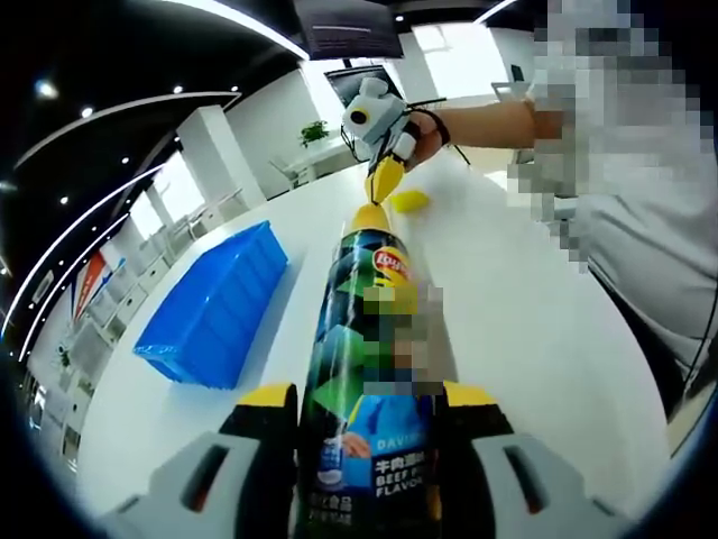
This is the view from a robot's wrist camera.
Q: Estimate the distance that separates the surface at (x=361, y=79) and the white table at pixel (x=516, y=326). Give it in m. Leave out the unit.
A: 1.084
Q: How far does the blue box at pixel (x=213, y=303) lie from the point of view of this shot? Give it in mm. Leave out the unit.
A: 189
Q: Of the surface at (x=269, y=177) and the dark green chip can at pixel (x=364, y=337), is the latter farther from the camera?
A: no
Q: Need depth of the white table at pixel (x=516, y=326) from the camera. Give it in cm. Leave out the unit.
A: 14.7
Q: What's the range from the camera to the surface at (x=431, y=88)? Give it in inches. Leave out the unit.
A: 122.7
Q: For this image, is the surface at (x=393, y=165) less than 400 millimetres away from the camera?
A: yes
